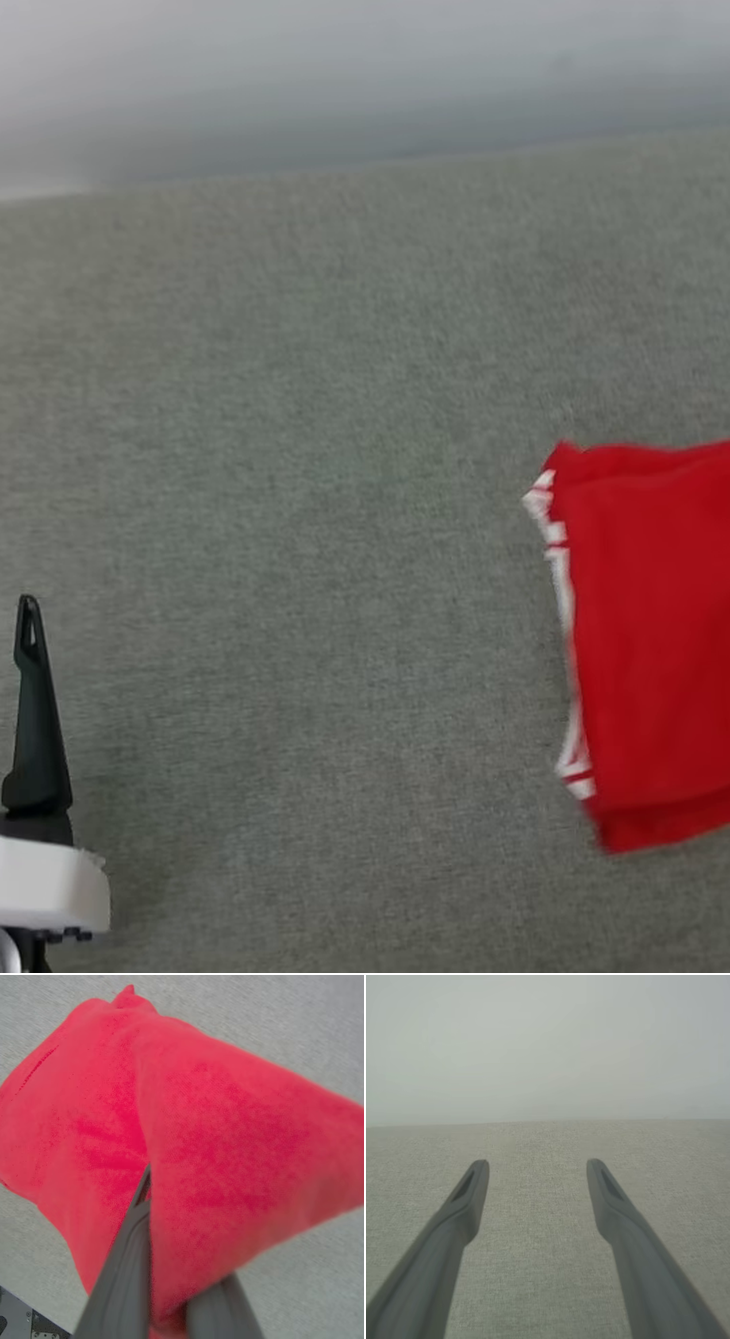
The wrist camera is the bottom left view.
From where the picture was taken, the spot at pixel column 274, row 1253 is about 21.9 cm away.
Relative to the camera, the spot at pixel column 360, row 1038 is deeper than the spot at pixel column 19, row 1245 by 3.3 cm.
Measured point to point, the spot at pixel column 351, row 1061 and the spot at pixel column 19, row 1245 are 35.1 cm apart.
